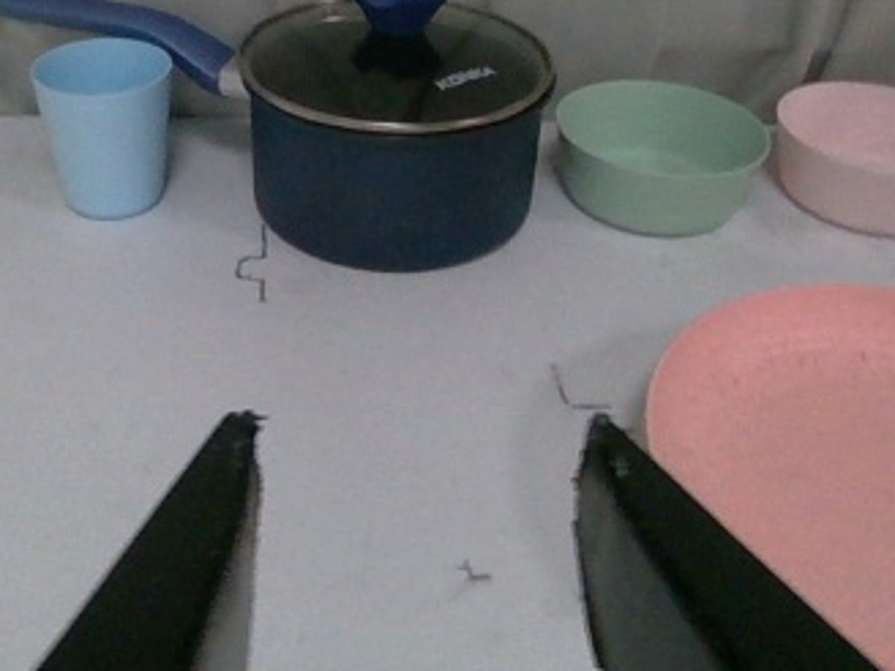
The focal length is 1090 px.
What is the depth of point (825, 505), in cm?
42.3
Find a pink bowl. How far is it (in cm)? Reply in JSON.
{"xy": [882, 178], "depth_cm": 58.3}
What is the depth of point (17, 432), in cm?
47.2
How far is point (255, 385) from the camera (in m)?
0.50
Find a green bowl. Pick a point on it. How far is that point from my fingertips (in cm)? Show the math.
Where the fingertips would meet: pixel (392, 422), depth: about 10.2 cm
Green bowl: pixel (669, 184), depth: about 58.3 cm
Ahead = object depth - fingertip depth = 58.3 - 10.2 = 48.1 cm
Right of the fingertips: about 19.1 cm
Down from the fingertips: about -2.6 cm
Total distance = sqrt(ahead^2 + right^2 + down^2) = sqrt(48.1^2 + 19.1^2 + (-2.6)^2) = 51.8 cm
